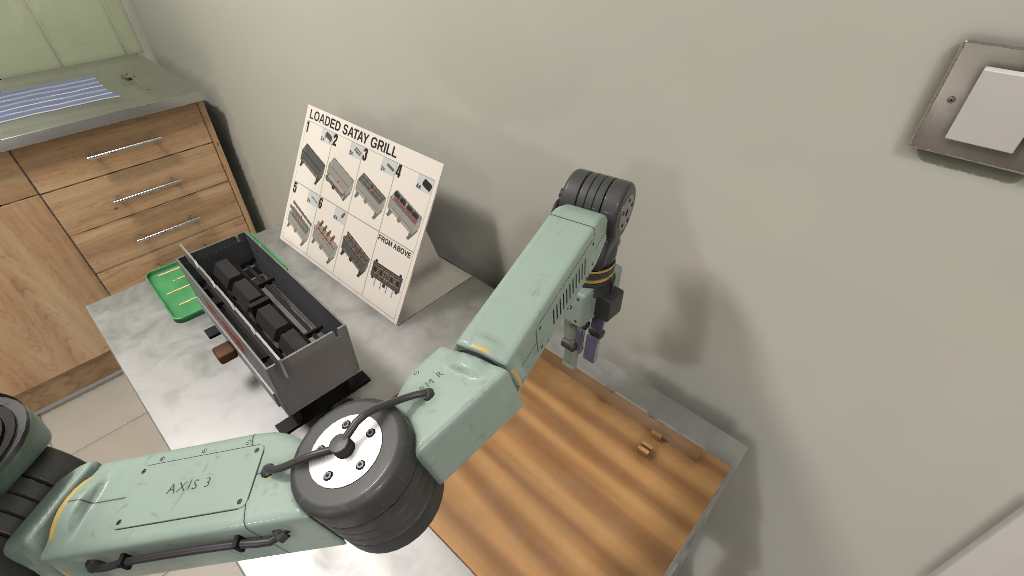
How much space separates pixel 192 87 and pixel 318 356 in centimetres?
139.1

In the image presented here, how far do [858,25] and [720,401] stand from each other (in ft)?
1.651

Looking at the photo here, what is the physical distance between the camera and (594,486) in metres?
0.658

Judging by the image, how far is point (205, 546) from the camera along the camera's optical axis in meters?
0.369

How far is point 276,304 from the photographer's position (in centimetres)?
87.2

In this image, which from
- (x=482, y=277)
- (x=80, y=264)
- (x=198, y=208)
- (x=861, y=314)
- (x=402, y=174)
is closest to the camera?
(x=861, y=314)

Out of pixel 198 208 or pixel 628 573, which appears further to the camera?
pixel 198 208

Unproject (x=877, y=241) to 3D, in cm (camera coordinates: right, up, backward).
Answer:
(36.1, 4.6, -49.0)

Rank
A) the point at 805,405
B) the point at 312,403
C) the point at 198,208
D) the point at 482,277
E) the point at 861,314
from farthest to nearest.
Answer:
the point at 198,208 > the point at 482,277 > the point at 312,403 > the point at 805,405 > the point at 861,314

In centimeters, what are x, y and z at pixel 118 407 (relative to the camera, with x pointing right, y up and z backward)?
(-138.5, -42.1, -174.8)

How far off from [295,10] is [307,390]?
823 mm

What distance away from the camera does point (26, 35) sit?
1.665 metres

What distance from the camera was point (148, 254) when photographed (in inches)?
67.08

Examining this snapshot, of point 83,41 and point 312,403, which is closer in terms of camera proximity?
point 312,403

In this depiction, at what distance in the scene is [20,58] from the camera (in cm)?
167.8

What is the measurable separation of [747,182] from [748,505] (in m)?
0.546

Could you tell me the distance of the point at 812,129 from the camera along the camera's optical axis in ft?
1.584

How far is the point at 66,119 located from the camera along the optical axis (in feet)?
4.573

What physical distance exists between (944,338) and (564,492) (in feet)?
1.475

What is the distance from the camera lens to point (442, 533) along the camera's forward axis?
24.15 inches

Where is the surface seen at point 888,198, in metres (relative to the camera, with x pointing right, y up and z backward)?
(0.353, 0.084, -0.466)

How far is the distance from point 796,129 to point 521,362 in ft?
1.172

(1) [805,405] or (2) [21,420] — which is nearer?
(2) [21,420]
